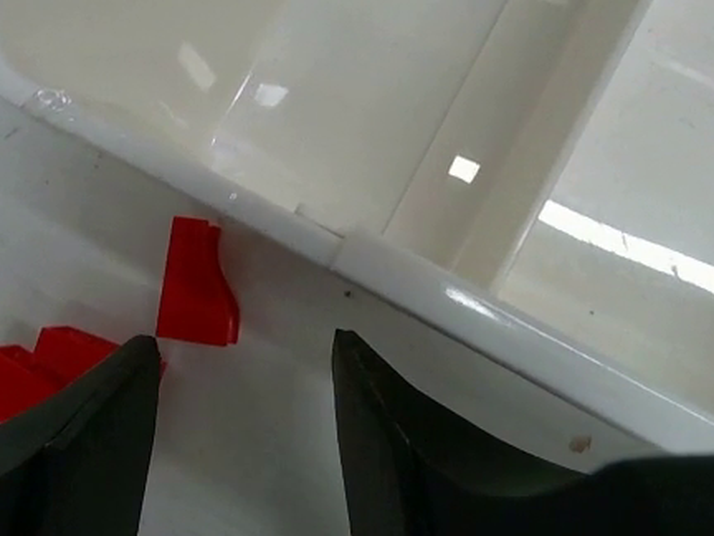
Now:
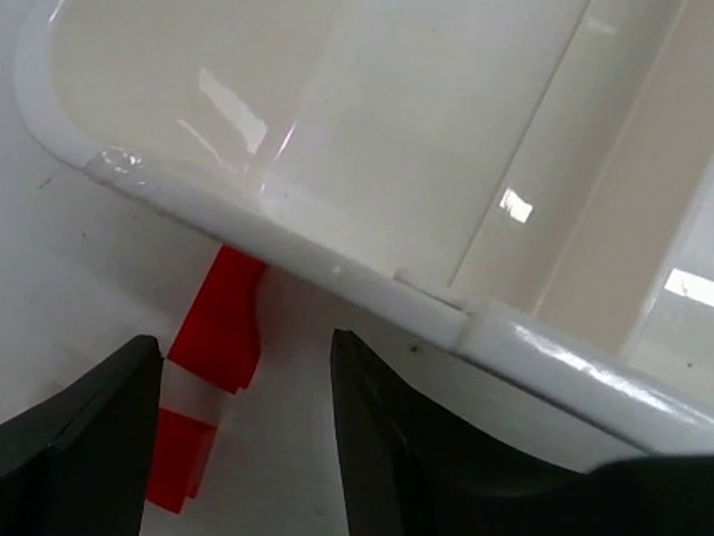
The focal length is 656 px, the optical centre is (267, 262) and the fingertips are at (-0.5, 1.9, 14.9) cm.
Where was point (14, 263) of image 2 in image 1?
out of view
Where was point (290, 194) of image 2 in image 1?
[239, 148]
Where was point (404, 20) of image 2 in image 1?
out of view
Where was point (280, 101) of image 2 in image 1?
[230, 59]
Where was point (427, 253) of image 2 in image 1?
[363, 206]
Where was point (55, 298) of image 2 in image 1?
[23, 242]
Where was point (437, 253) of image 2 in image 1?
[372, 206]
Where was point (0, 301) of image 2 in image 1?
out of view
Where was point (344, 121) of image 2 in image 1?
[291, 80]
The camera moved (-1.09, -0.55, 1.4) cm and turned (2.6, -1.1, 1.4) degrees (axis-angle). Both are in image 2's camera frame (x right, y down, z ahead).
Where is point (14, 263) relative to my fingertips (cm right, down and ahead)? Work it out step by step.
In image 1: out of view, so can't triangulate
Estimated depth ≈ 18.1 cm
Right of the camera = (x − centre x) × depth ÷ focal length = (14 − 267) × 18.1 ÷ 656 = -7.0 cm
Down from the camera = (y − centre y) × depth ÷ focal length = (263 − 262) × 18.1 ÷ 656 = 0.0 cm
Offset = (right, down, depth) − fingertips = (-7.0, 0.0, 18.1) − (-0.5, 1.9, 14.9) = (-6.5, -1.9, 3.2) cm
Between the fingers? no
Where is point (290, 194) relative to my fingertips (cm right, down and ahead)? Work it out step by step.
In image 1: (239, 148)
Lens distortion: small
Without the rotation = (239, 148) rotated by (-2.6, 1.1, -1.4) degrees = (249, 179)
Disparity in x = 249 − 290 = -41 px
Pixels from centre = 249 − 267 = -18 px
Depth = (focal length × move right − pixels from centre × move ahead) ÷ disparity = (656 × (-1.09) − (-18) × 1.4) ÷ (-41) = (-715.04 − (-25.2)) ÷ (-41) = -689.84 ÷ (-41) = 16.8 cm
Right of the camera = (x − centre x) × depth ÷ focal length = (290 − 267) × 16.8 ÷ 656 = 0.6 cm
Down from the camera = (y − centre y) × depth ÷ focal length = (194 − 262) × 16.8 ÷ 656 = -1.7 cm
Offset = (right, down, depth) − fingertips = (0.6, -1.7, 16.8) − (-0.5, 1.9, 14.9) = (1.1, -3.6, 1.9) cm
Between the fingers? no
